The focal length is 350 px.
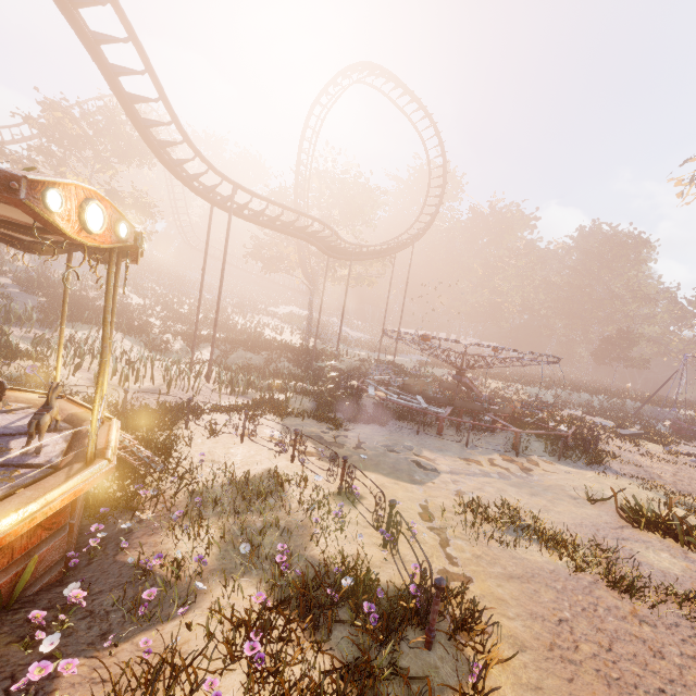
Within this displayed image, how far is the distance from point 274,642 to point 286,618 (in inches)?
14.5

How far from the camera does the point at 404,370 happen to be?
104 feet

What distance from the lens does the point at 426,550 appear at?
6.74 metres

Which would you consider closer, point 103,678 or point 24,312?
point 103,678

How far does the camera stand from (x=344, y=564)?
5887mm

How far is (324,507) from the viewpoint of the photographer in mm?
7230

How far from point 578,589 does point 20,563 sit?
28.7 feet

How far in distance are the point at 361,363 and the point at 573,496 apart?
22.1m

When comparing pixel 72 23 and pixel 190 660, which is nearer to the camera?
pixel 190 660

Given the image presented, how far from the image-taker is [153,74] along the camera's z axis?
39.1 ft

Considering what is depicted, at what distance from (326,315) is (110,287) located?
208ft

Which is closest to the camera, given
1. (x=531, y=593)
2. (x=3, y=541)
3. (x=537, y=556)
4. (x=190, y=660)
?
(x=3, y=541)

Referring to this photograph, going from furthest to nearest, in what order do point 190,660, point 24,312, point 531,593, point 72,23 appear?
1. point 24,312
2. point 72,23
3. point 531,593
4. point 190,660

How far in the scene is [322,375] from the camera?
26938 millimetres

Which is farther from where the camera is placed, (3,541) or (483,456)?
(483,456)

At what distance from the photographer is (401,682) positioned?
4109 millimetres

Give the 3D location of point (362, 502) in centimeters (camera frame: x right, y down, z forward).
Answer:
(35, 364, 818)

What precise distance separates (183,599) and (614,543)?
8472 millimetres

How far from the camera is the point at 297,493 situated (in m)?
8.17

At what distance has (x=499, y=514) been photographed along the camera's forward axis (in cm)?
859

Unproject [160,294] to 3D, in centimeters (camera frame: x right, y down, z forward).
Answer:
(-2131, -611, 3953)

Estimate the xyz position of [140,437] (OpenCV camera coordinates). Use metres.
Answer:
(-5.95, 2.58, 10.00)

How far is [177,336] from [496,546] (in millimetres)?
24050
